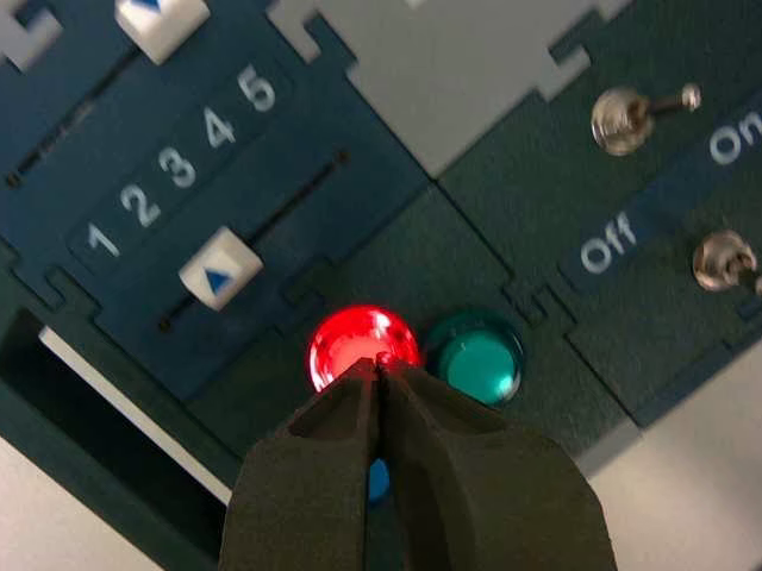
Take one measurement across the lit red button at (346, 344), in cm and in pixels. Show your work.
True span ≈ 3.1 cm
Endpoints: (307, 355), (410, 328)
Span in pixels = √((410 − 307)² + (355 − 328)²) = 106 px
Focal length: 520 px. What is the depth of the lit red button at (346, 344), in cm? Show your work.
Distance = focal length × true span ÷ span in pixels = 520 × 3.1 ÷ 106 = 15.2 cm
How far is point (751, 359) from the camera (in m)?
0.26
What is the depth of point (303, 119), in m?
0.14
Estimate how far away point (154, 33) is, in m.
0.12
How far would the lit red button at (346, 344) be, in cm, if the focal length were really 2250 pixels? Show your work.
Distance = focal length × true span ÷ span in pixels = 2250 × 3.1 ÷ 106 = 65.8 cm
